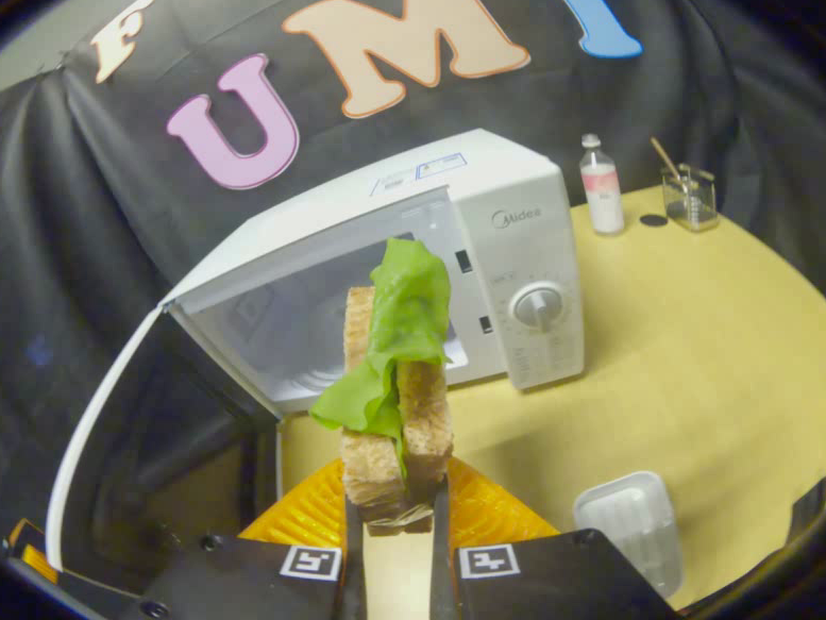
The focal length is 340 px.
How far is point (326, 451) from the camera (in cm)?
37.8
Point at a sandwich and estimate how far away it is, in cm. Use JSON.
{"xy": [381, 404], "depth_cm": 10.4}
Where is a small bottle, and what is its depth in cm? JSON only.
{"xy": [599, 168], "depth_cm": 42.0}
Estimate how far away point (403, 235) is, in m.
0.264
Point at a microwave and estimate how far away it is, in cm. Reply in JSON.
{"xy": [466, 195], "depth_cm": 21.4}
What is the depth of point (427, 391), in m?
0.110
